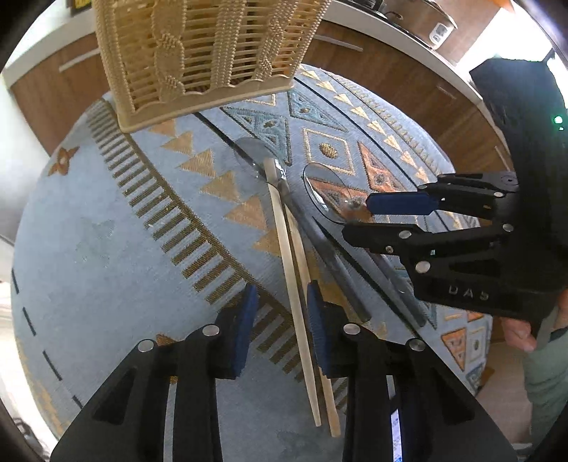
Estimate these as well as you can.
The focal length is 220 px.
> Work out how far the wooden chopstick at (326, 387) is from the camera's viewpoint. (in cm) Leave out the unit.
11.8
